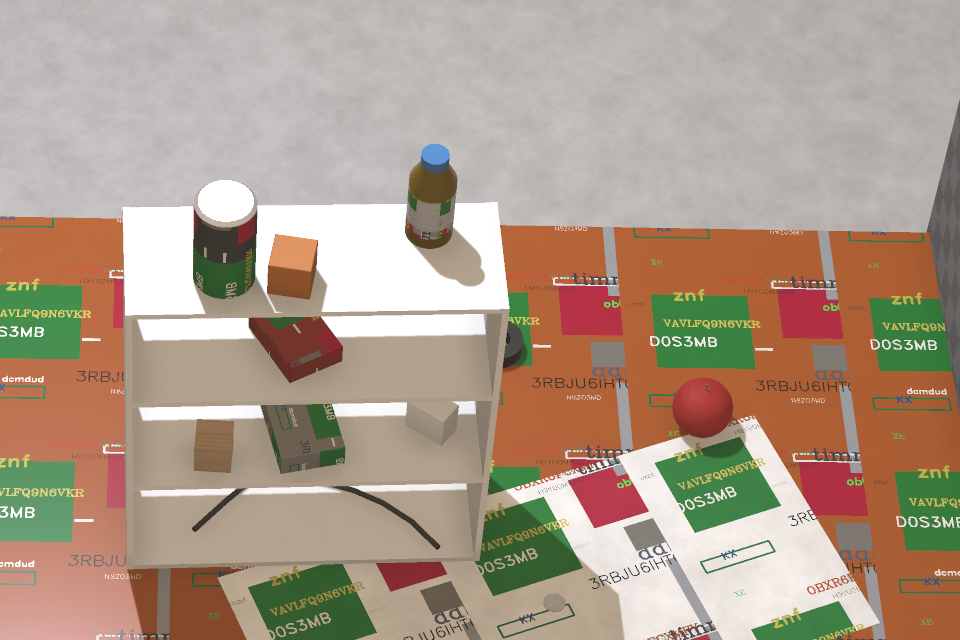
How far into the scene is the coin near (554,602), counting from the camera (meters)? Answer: roughly 4.05 m
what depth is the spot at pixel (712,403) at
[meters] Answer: roughly 4.18 m
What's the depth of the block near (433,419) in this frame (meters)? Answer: roughly 3.97 m
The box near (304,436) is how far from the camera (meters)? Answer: roughly 3.95 m
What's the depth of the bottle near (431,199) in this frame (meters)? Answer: roughly 3.73 m
